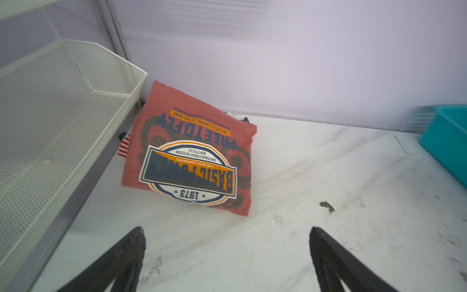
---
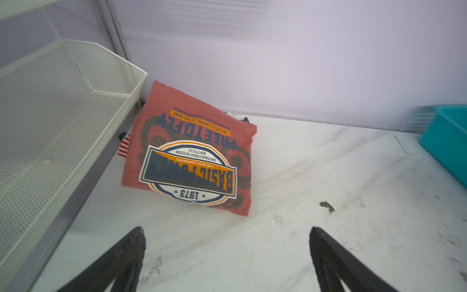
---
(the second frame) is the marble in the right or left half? Right.
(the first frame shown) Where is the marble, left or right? Right.
